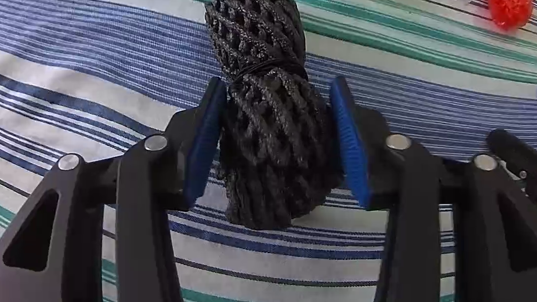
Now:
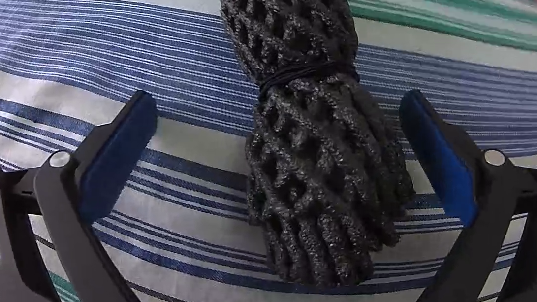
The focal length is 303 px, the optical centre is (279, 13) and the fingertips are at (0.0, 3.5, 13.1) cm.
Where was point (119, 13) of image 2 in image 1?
[131, 16]
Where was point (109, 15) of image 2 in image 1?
[122, 17]
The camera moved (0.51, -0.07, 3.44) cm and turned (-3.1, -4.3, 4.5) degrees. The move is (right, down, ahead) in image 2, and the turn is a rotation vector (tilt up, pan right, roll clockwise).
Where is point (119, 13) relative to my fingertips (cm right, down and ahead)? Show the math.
Same point in image 1: (131, 16)
Lens distortion: large, but it mostly cancels out here
With the camera's turn undone = (131, 16) rotated by (3.1, 4.3, -4.5) degrees = (158, 10)
Disparity in x = 158 - 119 = 39 px
Pixels from centre = 158 - 279 = -121 px
Depth = (focal length × move right - pixels from centre × move ahead) / disparity = (303 × 0.51 - (-121) × 3.44) / 39 = (154.53 - (-416.24)) / 39 = 570.77 / 39 = 14.6 cm
Right of the camera ≈ -8.5 cm
Down from the camera ≈ 0.0 cm
From the fingertips = (right, down, depth) - fingertips = (-8.5, 0.0, 14.6) - (0.0, 3.5, 13.1) = (-8.5, -3.5, 1.5) cm
Between the fingers? no
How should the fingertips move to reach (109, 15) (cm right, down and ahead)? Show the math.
Same point in image 1: (122, 17)
Lens distortion: too large to triangulate
Depth by eye ≈ 13.8 cm
Right of the camera ≈ -8.7 cm
Down from the camera ≈ 0.1 cm
From the fingertips = (right, down, depth) - fingertips = (-8.7, 0.1, 13.8) - (0.0, 3.5, 13.1) = (-8.7, -3.4, 0.7) cm
Between the fingers? no
